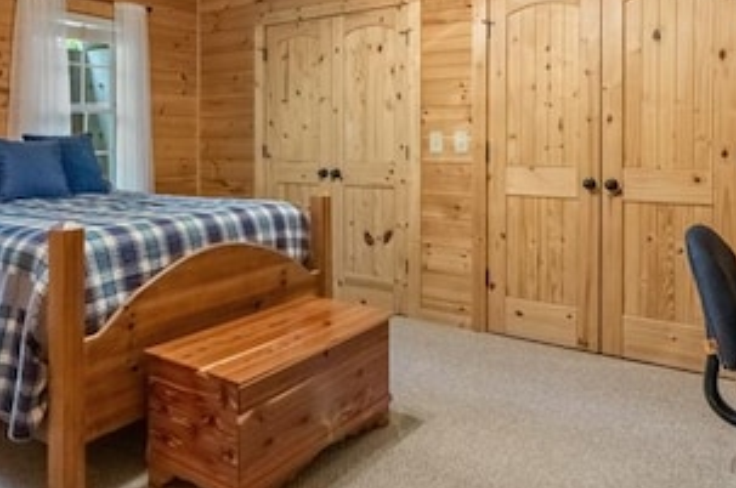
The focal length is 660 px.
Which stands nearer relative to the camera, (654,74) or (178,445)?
(178,445)

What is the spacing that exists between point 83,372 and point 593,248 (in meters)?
2.76

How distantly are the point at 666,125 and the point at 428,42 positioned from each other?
1454 mm

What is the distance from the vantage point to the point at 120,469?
7.79 ft

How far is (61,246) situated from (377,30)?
9.87 feet

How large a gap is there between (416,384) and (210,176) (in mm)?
2785

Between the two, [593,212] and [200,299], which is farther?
[593,212]

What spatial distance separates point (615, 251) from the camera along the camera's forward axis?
373 cm

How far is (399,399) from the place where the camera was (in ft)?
10.2

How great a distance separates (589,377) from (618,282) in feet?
1.88

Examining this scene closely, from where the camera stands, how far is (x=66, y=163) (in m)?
3.68

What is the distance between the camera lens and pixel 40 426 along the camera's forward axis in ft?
6.74

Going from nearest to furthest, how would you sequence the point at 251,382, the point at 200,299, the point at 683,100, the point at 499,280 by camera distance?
the point at 251,382
the point at 200,299
the point at 683,100
the point at 499,280

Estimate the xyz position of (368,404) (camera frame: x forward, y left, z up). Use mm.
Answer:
(2619, 17, -589)

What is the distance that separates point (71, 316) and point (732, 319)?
181cm

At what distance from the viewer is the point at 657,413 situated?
3.07m

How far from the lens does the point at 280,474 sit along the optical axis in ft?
7.09

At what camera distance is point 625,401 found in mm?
3195

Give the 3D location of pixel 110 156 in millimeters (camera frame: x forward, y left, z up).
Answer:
(4588, 1892, 640)

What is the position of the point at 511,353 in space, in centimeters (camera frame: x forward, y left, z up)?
(381, -75, -56)

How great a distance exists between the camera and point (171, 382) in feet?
7.03

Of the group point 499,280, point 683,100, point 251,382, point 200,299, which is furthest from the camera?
point 499,280

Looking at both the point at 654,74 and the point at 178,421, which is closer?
the point at 178,421
